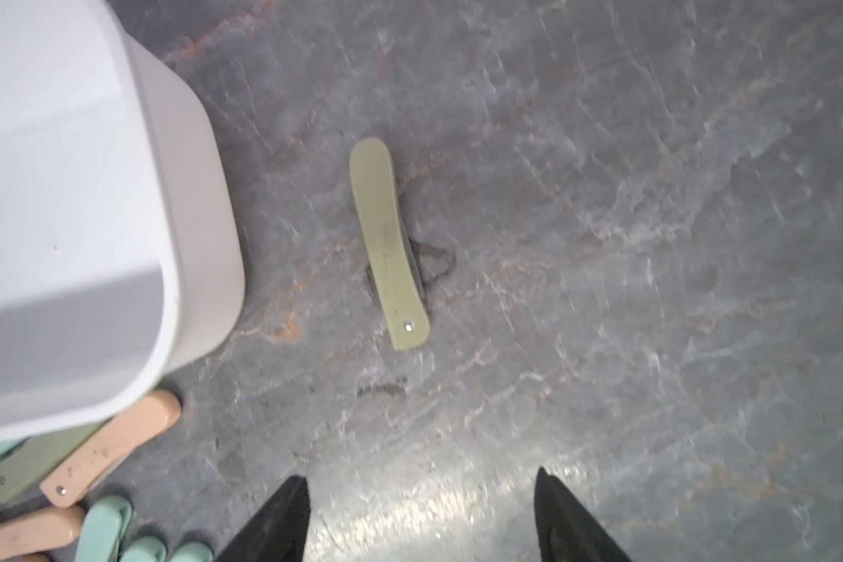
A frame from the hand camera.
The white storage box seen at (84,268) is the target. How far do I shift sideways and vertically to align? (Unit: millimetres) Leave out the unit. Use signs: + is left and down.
(193, -15)
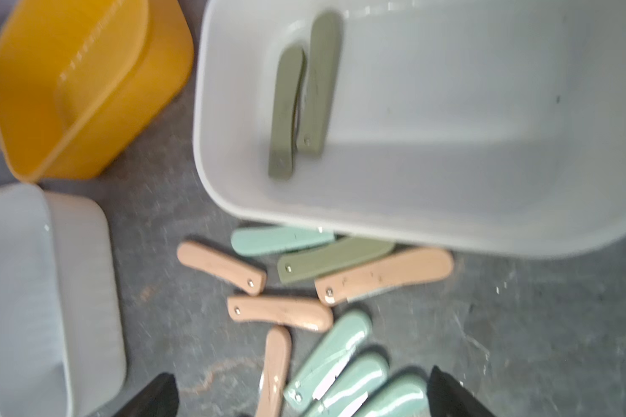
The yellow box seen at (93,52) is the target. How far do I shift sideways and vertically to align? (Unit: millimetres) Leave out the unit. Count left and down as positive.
(248, -114)
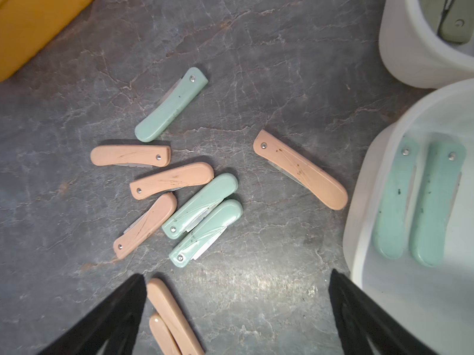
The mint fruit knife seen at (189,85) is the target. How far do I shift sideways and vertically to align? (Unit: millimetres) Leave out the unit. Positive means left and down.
(48, -72)
